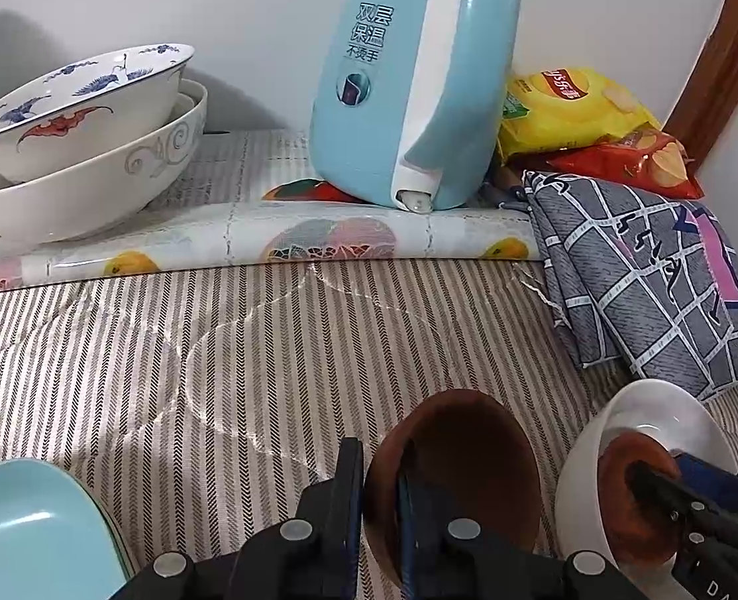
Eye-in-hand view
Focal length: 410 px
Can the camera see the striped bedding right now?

yes

